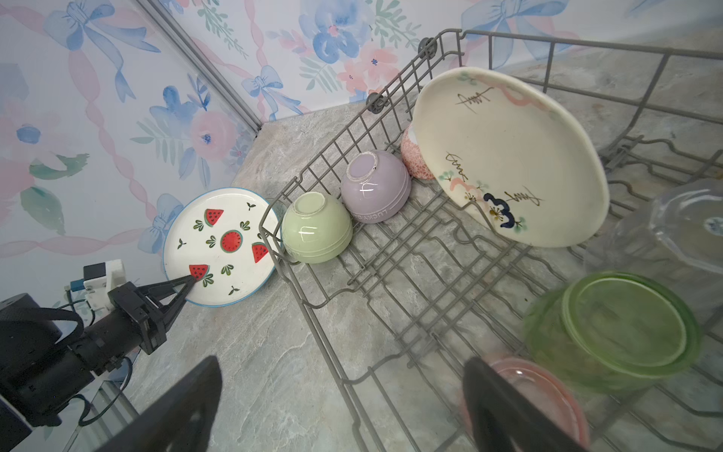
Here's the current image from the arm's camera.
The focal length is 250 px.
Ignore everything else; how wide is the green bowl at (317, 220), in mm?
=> 102 mm or so.
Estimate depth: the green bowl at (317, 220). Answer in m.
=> It's 0.360 m away.
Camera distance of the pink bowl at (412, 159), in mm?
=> 385 mm.
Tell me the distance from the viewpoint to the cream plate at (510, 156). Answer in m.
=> Its depth is about 0.239 m.
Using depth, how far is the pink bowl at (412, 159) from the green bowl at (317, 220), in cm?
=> It comes to 17.0 cm.
